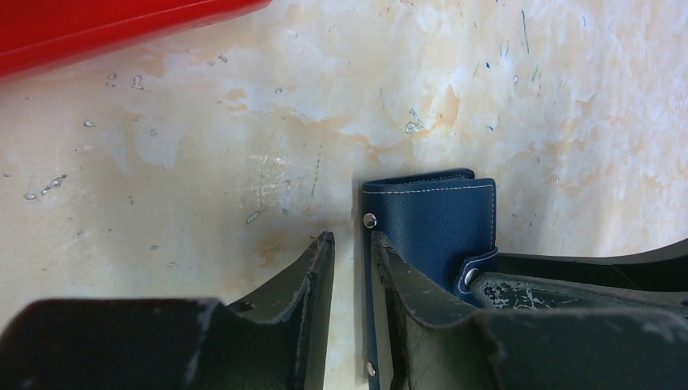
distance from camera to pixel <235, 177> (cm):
13.0
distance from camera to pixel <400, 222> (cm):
15.8
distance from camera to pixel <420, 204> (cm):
16.2
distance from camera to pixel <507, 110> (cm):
20.5
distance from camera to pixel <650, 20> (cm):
28.3
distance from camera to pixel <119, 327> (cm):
3.4
